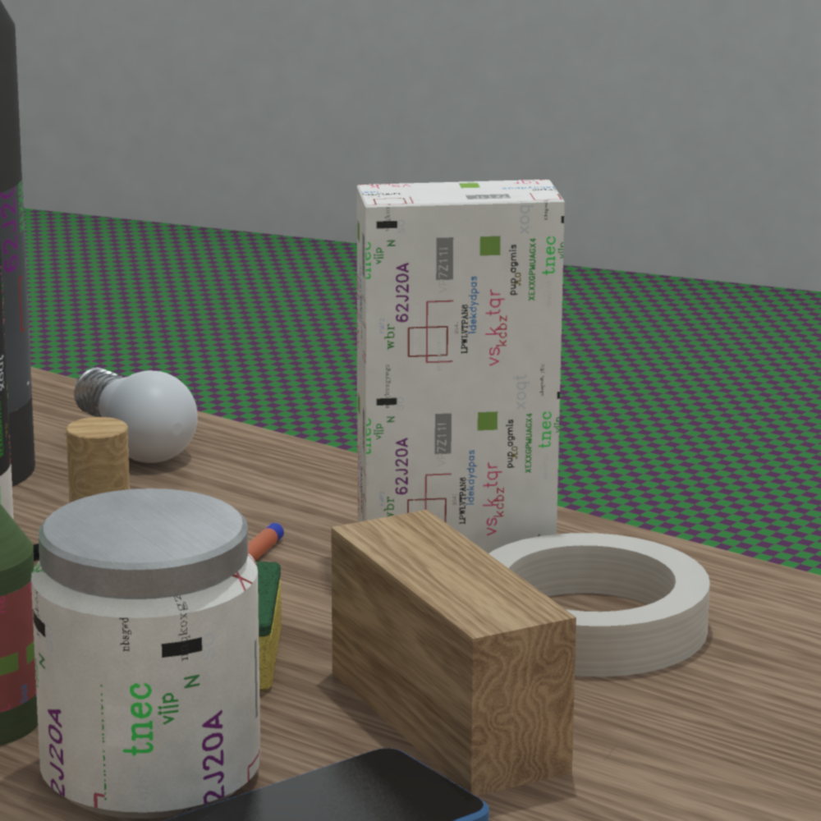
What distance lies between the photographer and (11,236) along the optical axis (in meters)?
1.327

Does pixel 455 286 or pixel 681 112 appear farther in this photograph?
pixel 681 112

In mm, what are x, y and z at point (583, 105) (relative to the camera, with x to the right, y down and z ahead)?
(259, -457, 3986)

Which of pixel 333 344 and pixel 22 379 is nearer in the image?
pixel 22 379

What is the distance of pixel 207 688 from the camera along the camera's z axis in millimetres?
1014

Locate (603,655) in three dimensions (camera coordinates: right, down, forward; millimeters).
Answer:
(83, 106, 1149)

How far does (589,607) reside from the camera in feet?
4.010

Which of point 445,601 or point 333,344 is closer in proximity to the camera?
point 445,601

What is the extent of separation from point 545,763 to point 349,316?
9.127ft

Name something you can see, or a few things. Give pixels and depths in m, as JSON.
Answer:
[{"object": "bulb", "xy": [144, 410], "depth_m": 1.370}]

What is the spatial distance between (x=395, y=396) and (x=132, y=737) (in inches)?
10.46

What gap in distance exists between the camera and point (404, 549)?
1109mm

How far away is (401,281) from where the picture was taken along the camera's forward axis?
1.203 metres

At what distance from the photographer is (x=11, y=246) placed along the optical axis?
1328mm

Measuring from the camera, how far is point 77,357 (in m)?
3.643

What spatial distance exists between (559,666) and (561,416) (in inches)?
93.78

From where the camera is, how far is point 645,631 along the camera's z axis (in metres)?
1.150

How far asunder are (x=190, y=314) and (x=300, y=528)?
253.7 centimetres
